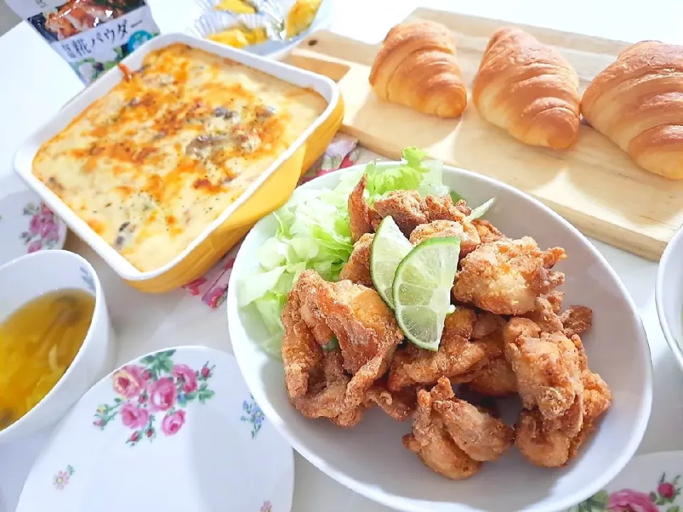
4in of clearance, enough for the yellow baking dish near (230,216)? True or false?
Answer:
False
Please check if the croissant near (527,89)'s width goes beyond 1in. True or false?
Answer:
True
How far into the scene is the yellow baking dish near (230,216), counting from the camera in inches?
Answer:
19.6in
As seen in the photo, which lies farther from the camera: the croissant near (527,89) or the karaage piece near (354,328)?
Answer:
The croissant
